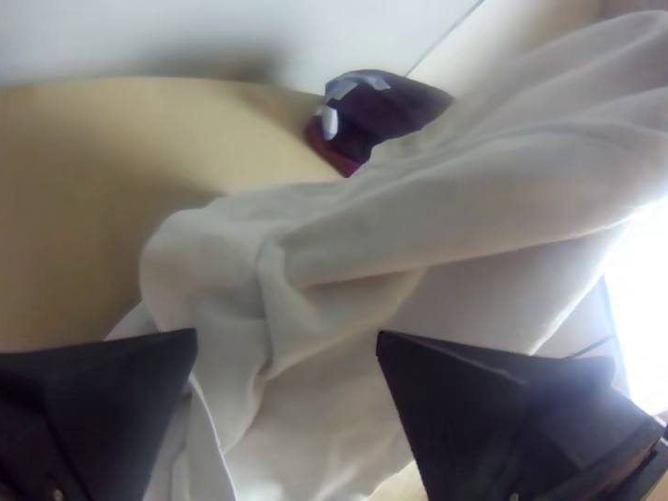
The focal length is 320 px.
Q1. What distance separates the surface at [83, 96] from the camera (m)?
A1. 0.232 m

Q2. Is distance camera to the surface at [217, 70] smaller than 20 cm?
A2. No

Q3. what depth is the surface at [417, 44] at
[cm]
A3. 73.5 cm

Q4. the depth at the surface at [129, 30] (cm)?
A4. 30.4 cm

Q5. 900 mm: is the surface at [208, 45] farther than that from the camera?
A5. No

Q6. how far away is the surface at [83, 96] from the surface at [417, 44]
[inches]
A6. 32.1 in

